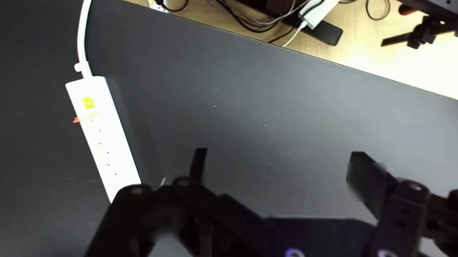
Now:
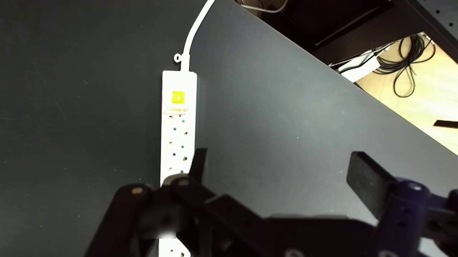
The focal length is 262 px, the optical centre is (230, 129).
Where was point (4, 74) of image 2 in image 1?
out of view
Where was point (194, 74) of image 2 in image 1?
[100, 77]
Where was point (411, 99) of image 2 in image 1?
[389, 18]
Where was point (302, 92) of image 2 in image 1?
[201, 62]
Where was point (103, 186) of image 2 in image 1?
[65, 196]
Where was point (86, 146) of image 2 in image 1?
[37, 167]
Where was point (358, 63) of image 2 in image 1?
[319, 0]
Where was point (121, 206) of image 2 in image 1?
on the gripper
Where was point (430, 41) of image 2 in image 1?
out of view
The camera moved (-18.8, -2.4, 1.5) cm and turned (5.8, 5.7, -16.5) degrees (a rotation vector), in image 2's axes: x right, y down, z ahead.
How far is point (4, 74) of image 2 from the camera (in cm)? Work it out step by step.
Match in image 1: out of view, so can't triangulate
Depth by eye ≈ 43.7 cm
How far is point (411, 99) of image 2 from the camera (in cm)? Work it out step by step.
Match in image 1: (389, 18)
Lens distortion: small
With the camera's turn undone = (389, 18) rotated by (-5.8, -5.7, 16.5) degrees = (371, 94)
Parallax in x = 371 − 411 = -40 px
Pixels from centre = 371 − 230 = 141 px
Depth = (focal length × move right − pixels from centre × move ahead) ÷ parallax = (262 × (-18.8) − 141 × 1.5) ÷ (-40) = (-4925.6 − 211.5) ÷ (-40) = -5137.1 ÷ (-40) = 128.4 cm
